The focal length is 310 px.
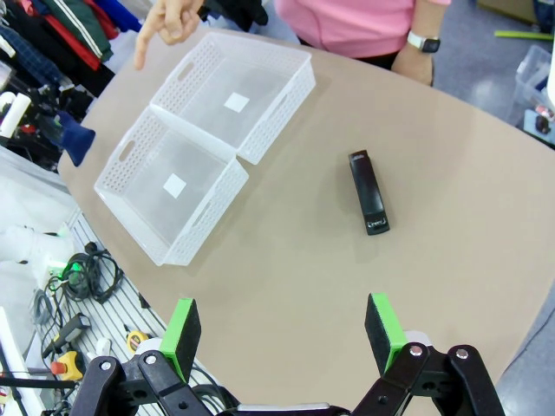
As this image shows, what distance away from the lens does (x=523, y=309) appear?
31.9 centimetres

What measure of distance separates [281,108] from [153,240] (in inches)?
12.68

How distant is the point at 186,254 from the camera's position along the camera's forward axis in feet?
1.67

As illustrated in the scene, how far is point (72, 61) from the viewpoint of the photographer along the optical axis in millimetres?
1420

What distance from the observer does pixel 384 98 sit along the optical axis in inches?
19.33

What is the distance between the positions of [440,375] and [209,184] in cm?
52.5

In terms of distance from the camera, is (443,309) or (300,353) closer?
(443,309)

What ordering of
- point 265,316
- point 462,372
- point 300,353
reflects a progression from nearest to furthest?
point 462,372 → point 300,353 → point 265,316

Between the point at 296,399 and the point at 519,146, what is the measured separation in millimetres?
508

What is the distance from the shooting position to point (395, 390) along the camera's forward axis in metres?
0.07

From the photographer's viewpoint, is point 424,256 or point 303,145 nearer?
point 424,256

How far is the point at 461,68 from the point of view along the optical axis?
139.2 centimetres

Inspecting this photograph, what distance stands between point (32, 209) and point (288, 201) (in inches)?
76.34

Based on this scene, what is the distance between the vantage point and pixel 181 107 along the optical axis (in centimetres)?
65.9

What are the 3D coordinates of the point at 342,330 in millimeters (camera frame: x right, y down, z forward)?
(89, 160, 407)

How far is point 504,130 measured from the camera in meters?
0.40

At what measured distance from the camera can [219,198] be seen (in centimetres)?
50.2

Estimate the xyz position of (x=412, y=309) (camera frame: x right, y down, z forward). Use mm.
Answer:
(179, 127, 382)

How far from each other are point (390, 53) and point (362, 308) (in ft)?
1.68

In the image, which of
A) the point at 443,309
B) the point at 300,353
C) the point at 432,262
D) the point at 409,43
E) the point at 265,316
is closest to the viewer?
the point at 443,309

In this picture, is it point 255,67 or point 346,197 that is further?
point 255,67

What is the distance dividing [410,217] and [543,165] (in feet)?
0.79

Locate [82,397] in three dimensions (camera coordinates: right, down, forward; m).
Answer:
(-0.057, 0.054, 0.069)
